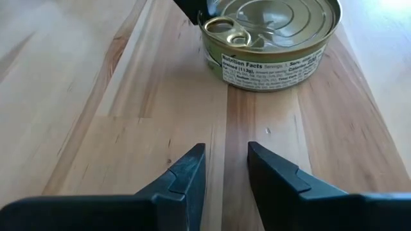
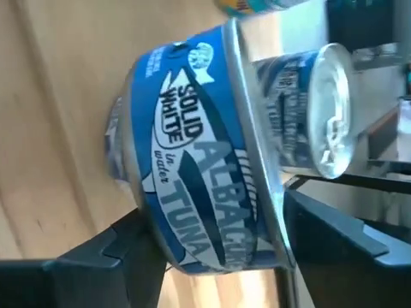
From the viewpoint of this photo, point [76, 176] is 18 cm away.
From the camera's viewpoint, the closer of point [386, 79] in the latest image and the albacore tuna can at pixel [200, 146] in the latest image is the albacore tuna can at pixel [200, 146] in the latest image.
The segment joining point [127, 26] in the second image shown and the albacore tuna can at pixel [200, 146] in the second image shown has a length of 11 cm.
